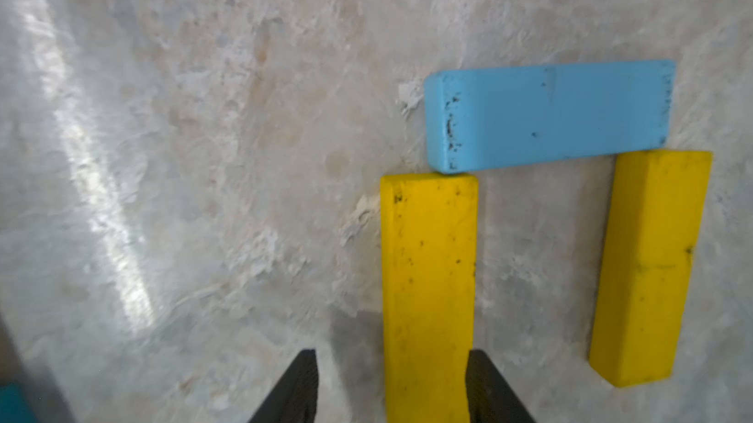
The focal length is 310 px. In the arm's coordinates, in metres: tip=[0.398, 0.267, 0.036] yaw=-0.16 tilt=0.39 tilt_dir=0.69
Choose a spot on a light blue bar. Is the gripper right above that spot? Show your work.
Light blue bar: pixel (551, 116)
Where the gripper would land: (393, 354)
Offset right in the picture ≈ 0.052 m
Offset up in the picture ≈ 0.072 m
Picture right, in the arm's axes = (cos(yaw), sin(yaw)) = (cos(-0.16), sin(-0.16)) = (0.987, -0.159)
Picture up, in the arm's axes = (-sin(yaw), cos(yaw)) = (0.159, 0.987)
Move = offset right × picture right + offset up × picture up = 0.052 × (0.987, -0.159) + 0.072 × (0.159, 0.987) = (0.063, 0.063) m
New position = tip + move = (0.398, 0.267) + (0.063, 0.063) = (0.461, 0.330) m
Distance to move = √(0.063² + 0.063²) = 0.089 m
Lined up (within 0.02 m)? 0.089 ≥ 0.02, so no
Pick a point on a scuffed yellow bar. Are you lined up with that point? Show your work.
Scuffed yellow bar: pixel (427, 286)
Where the gripper would land: (393, 354)
Offset right in the picture ≈ 0.011 m
Offset up in the picture ≈ 0.021 m
Picture right, in the arm's axes = (cos(yaw), sin(yaw)) = (cos(-0.16), sin(-0.16)) = (0.987, -0.159)
Picture up, in the arm's axes = (-sin(yaw), cos(yaw)) = (0.159, 0.987)
Move = offset right × picture right + offset up × picture up = 0.011 × (0.987, -0.159) + 0.021 × (0.159, 0.987) = (0.014, 0.019) m
New position = tip + move = (0.398, 0.267) + (0.014, 0.019) = (0.412, 0.286) m
Distance to move = √(0.014² + 0.019²) = 0.024 m
Lined up (within 0.02 m)? 0.024 ≥ 0.02, so no
